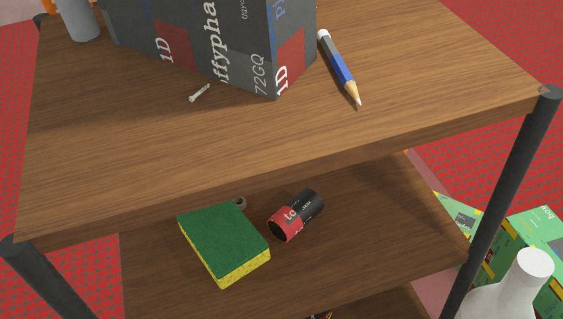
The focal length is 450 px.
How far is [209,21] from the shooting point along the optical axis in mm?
320

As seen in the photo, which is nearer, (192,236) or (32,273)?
(32,273)

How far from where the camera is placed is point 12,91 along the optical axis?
237.2 cm

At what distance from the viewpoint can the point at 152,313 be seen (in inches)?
17.91

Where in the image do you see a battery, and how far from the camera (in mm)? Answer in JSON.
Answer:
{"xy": [295, 214], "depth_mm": 490}

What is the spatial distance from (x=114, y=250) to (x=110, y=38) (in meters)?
1.368

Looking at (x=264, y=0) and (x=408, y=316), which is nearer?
(x=264, y=0)

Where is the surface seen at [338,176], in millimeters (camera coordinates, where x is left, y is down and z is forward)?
(-73, 21, 565)

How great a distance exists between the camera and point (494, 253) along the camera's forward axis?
0.581m

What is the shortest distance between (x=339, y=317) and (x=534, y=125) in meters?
0.427

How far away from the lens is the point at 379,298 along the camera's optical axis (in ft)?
2.216

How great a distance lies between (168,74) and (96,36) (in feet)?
0.343

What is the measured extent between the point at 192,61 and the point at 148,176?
0.378 feet

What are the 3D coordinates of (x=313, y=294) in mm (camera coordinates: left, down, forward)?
(-33, 139, 457)

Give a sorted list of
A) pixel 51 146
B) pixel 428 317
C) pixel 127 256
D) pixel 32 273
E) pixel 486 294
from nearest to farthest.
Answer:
pixel 32 273 < pixel 51 146 < pixel 486 294 < pixel 127 256 < pixel 428 317

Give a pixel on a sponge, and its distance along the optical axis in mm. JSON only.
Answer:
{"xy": [224, 241], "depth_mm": 475}

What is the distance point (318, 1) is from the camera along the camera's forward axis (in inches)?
17.32

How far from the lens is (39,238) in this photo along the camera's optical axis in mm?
266

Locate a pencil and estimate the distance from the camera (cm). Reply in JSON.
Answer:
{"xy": [338, 64], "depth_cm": 34.7}

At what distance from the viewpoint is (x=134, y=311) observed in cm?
45.8
